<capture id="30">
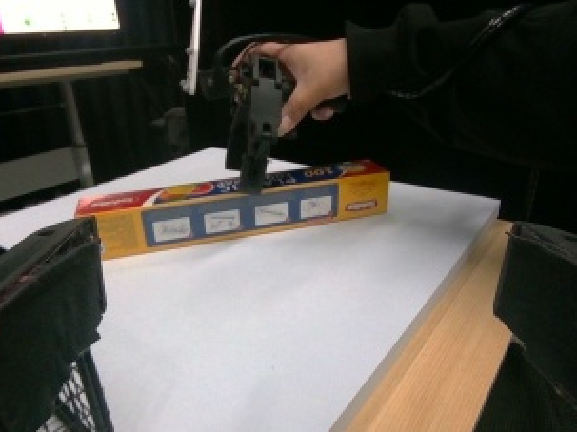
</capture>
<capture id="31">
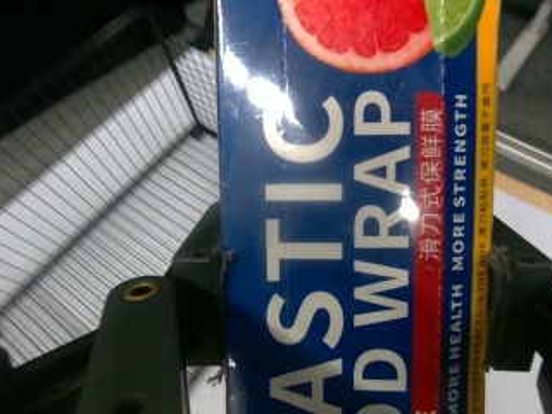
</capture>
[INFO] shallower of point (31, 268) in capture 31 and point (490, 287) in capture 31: Point (490, 287) in capture 31.
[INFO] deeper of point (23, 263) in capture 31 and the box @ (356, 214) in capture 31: Point (23, 263) in capture 31.
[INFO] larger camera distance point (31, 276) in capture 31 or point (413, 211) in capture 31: Point (31, 276) in capture 31.
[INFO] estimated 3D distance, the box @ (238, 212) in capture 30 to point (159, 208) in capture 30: 83 mm.
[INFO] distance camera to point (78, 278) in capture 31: 402 mm.
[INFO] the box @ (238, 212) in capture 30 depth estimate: 439 mm.
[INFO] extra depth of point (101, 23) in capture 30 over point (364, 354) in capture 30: 1460 mm.
